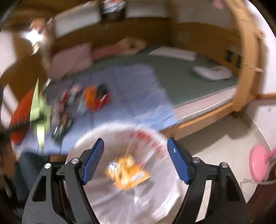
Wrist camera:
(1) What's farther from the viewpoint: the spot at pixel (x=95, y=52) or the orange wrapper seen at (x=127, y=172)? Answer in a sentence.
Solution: The spot at pixel (x=95, y=52) is further.
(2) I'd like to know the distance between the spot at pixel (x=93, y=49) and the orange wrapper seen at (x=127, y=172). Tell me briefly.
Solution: About 133.1 cm.
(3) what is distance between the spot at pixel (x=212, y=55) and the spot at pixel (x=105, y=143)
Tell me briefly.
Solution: Roughly 132.7 cm in a straight line.
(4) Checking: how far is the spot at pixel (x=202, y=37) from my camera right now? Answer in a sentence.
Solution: I'd say 84.2 cm.
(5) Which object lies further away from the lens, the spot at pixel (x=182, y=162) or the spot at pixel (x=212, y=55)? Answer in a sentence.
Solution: The spot at pixel (x=212, y=55) is more distant.
